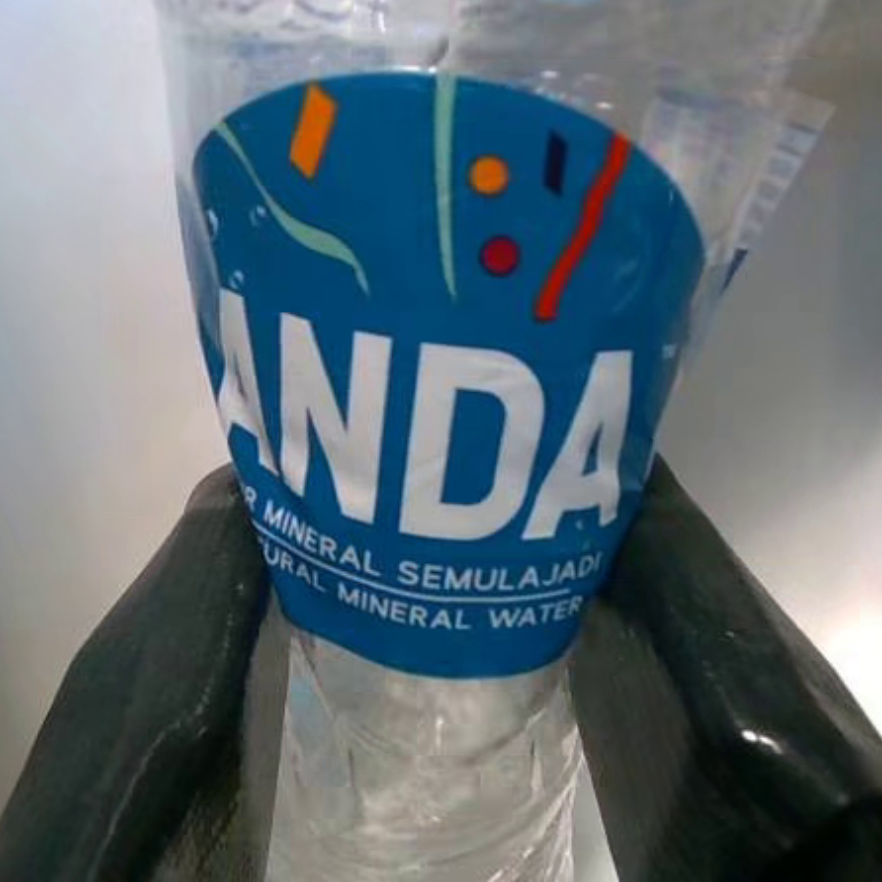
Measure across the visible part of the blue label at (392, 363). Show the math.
True size ≈ 3.8 cm
Edges: (202, 317), (655, 427)
Apparent size = √((655 − 202)² + (427 − 317)²) = 466 px
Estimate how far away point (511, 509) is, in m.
0.064
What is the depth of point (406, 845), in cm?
9.6
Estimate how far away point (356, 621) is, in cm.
7.0
